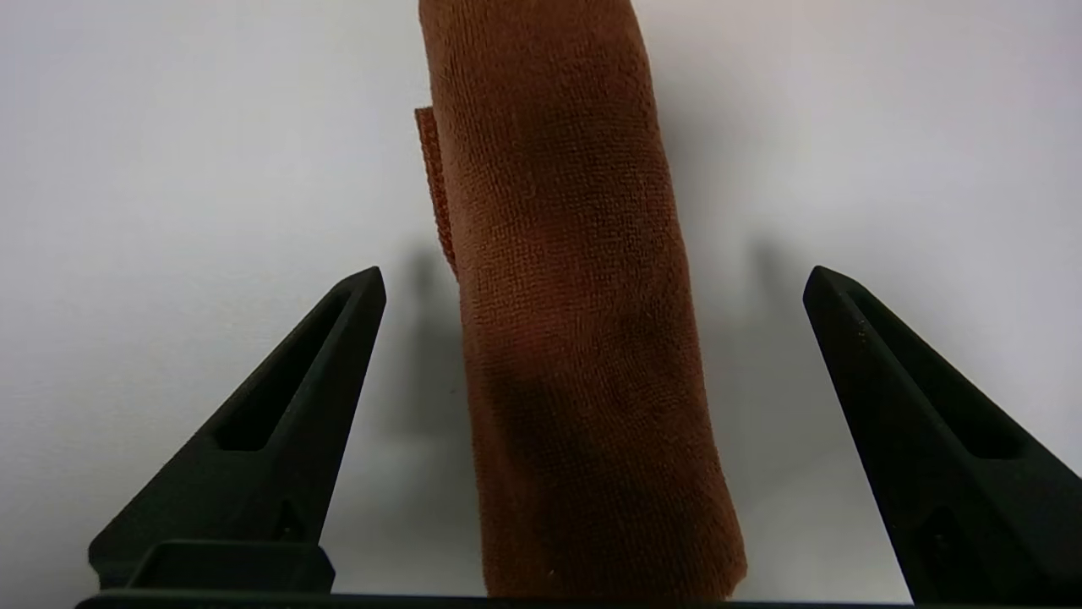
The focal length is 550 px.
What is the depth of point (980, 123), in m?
0.21
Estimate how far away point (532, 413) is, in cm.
12.0
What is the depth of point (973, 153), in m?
0.21
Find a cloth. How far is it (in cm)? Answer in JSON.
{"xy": [606, 506], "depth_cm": 11.7}
